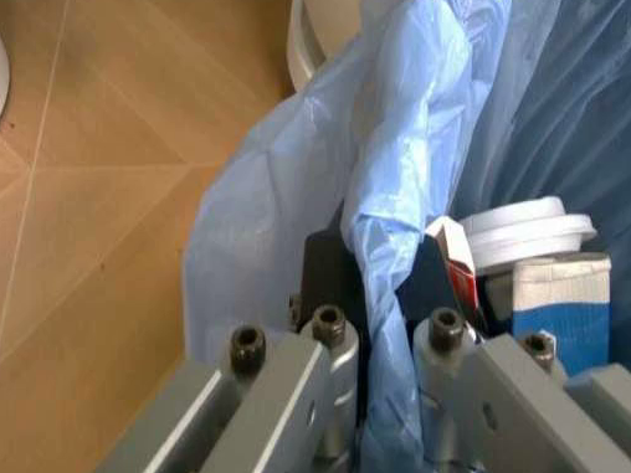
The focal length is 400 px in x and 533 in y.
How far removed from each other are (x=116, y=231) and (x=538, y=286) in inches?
18.56

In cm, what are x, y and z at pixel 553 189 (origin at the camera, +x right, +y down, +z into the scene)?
(12.9, -1.9, 21.3)

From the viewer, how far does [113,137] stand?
564mm

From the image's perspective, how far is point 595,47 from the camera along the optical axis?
0.173 meters

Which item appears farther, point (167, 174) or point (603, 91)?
point (167, 174)

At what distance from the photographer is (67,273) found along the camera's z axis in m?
0.476

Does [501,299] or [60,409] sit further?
[60,409]

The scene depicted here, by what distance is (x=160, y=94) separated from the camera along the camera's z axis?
610 mm

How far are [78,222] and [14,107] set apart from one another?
0.567ft

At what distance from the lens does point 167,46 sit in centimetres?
65.2

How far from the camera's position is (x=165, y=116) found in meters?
0.595

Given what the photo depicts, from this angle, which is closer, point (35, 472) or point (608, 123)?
point (608, 123)

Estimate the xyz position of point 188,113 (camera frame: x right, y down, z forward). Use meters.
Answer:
(-0.187, -0.136, 0.604)

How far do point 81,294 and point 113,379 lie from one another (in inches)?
3.42

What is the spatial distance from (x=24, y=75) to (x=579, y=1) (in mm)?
672

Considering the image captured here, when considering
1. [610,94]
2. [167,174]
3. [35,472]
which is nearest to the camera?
[610,94]

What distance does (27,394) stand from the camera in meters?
0.421

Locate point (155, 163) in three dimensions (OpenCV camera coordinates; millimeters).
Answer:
(-216, -75, 559)

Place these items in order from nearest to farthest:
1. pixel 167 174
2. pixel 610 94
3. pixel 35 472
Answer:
pixel 610 94
pixel 35 472
pixel 167 174

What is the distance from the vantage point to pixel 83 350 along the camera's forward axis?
0.445 meters

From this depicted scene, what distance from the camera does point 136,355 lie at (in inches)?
17.82

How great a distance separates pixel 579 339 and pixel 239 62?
58.9cm

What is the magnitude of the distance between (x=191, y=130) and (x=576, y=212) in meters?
0.507
